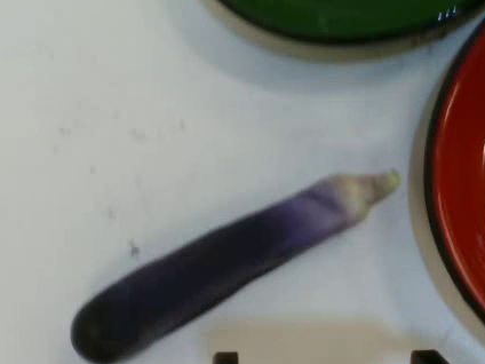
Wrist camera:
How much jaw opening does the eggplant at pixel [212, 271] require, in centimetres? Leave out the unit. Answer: 3.6
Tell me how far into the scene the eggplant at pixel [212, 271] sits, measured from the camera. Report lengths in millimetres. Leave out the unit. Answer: 375
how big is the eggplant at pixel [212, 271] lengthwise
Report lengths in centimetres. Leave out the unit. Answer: 19.1
